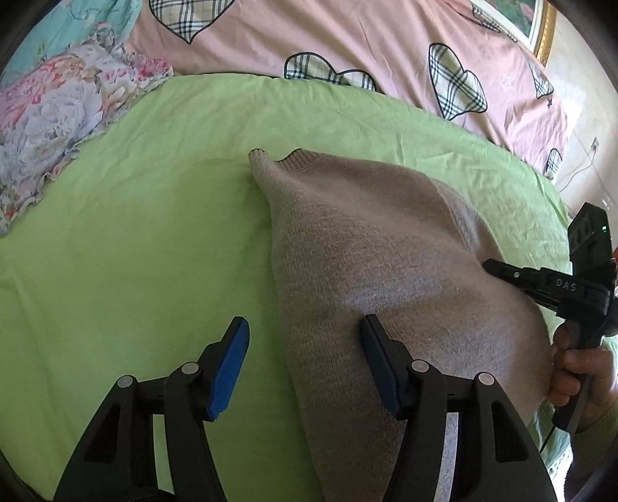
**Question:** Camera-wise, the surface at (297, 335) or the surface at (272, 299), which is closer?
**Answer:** the surface at (297, 335)

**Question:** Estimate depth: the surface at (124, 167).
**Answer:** approx. 8.0 inches

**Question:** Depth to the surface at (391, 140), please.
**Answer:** approx. 12.8 inches

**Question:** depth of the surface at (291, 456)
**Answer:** approx. 3.9 inches

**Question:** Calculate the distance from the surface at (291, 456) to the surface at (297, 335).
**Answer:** approx. 2.9 inches

